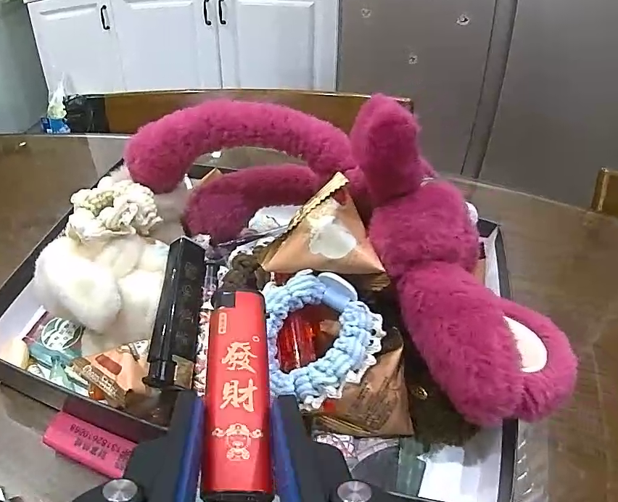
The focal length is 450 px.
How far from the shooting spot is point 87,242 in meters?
0.211

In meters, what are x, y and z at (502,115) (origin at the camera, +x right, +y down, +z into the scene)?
(0.541, -0.373, 1.109)

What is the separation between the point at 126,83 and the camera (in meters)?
1.681

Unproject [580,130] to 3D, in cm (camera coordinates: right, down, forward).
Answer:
(78.3, -34.8, 106.6)

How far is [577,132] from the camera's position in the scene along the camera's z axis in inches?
42.18

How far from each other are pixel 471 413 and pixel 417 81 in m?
1.098

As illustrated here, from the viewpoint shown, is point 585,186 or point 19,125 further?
point 19,125

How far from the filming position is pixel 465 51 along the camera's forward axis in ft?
3.359

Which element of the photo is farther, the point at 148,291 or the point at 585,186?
the point at 585,186

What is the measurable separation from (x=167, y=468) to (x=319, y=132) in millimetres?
183

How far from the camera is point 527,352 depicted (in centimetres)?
19.0

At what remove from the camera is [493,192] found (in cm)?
41.9

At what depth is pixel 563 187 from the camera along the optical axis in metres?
1.193

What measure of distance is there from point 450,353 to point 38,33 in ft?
6.866

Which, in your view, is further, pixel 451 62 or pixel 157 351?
pixel 451 62

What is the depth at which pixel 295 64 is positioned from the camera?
1556mm

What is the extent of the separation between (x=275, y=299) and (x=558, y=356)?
13.9 cm
